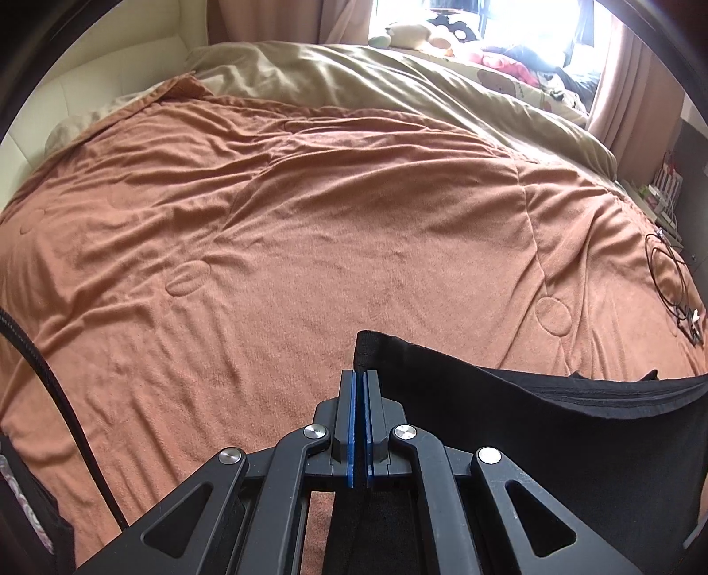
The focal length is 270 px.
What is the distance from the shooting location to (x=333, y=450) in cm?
7.0

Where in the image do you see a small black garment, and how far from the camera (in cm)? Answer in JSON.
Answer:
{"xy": [554, 425], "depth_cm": 12.0}

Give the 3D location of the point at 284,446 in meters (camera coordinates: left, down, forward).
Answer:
(0.020, 0.045, 0.066)

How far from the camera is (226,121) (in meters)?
0.41

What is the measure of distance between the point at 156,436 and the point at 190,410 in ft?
0.13

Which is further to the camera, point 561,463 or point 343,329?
point 343,329

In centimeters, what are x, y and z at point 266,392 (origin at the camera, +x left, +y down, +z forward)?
(6.4, 7.5, 18.0)

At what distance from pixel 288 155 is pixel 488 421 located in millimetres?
396

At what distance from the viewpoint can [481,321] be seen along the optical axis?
23.4 centimetres

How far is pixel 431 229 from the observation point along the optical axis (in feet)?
1.01

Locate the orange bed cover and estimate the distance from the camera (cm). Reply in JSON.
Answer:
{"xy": [310, 221], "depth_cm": 30.3}

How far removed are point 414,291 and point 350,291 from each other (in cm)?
5.9

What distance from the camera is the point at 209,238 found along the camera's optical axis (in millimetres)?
288

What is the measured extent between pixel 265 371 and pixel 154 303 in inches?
5.70

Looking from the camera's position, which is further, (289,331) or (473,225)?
(473,225)

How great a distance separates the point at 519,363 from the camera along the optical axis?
0.21 metres

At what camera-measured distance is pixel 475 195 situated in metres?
0.33

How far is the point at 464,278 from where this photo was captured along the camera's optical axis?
0.870 ft

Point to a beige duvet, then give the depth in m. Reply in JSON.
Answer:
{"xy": [399, 84], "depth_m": 0.506}

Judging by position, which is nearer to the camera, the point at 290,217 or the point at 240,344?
the point at 240,344
